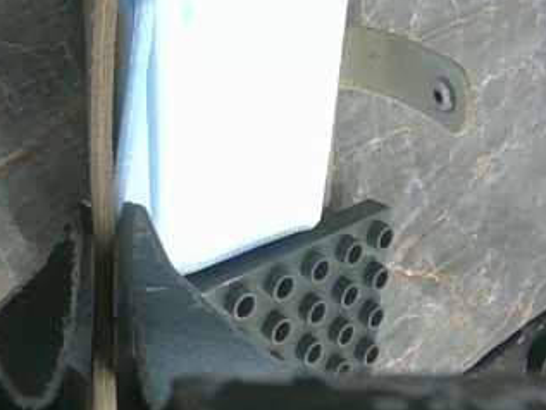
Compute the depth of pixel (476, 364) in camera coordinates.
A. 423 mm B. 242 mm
A.
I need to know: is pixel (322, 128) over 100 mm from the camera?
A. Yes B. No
A.
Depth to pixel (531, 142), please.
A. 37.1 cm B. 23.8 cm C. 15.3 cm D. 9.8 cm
A.
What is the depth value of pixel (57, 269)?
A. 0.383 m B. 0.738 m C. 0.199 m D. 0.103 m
D.
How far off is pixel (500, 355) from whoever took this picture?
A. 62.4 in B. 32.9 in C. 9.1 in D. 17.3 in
D.
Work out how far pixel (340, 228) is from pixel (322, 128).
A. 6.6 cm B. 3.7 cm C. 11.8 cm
B.
